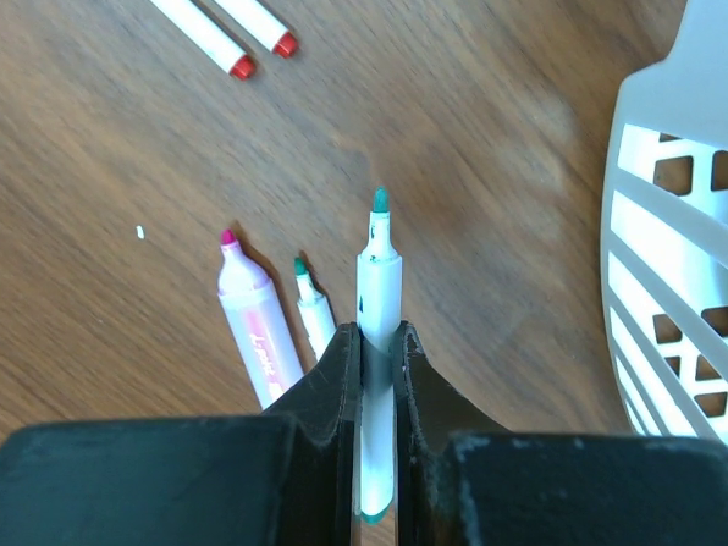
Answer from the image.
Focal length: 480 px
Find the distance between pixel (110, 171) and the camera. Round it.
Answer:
Its depth is about 8 in.
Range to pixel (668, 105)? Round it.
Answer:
Around 5 in.
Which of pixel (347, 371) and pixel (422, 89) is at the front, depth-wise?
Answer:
Pixel (347, 371) is nearer.
